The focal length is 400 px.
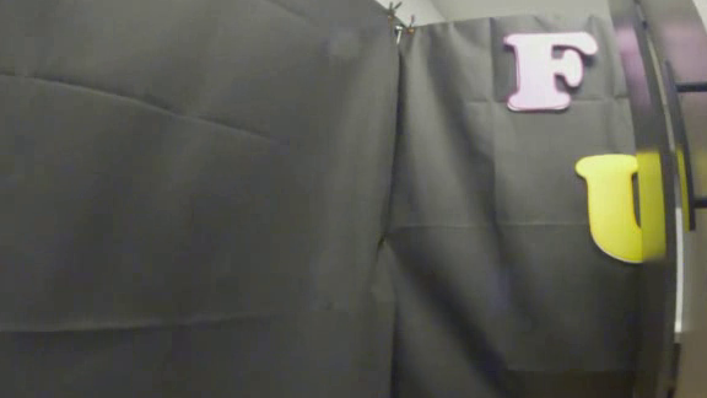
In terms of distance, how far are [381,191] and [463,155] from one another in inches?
9.71

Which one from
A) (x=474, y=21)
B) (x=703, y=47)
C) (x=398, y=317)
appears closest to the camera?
(x=703, y=47)

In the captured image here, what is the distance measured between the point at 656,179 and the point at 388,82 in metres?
0.953

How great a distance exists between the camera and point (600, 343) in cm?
68.2

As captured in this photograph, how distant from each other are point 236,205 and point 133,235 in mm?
216

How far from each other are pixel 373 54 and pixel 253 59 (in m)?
0.503

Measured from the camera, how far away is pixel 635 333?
0.640 meters

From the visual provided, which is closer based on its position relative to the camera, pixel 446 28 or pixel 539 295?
pixel 539 295

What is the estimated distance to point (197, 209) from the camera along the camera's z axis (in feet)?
2.139

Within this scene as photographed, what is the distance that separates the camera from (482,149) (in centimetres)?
98.7

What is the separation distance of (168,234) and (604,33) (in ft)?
4.161

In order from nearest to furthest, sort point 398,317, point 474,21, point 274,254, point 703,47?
1. point 703,47
2. point 274,254
3. point 398,317
4. point 474,21

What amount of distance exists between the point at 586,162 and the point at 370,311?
0.675m

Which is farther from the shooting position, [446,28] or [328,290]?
[446,28]

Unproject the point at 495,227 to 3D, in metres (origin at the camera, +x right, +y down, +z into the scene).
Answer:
(0.341, 0.077, 0.901)

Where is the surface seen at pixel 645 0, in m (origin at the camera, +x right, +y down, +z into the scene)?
(0.341, -0.319, 0.346)

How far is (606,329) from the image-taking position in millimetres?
683

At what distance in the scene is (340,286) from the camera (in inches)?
34.91

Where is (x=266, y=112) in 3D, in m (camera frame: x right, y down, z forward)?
(-0.190, -0.206, 0.804)

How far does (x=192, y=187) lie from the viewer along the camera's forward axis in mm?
650

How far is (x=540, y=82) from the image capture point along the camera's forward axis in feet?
3.208

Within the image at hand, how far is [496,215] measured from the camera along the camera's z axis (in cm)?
90.9

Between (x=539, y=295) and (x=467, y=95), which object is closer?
(x=539, y=295)
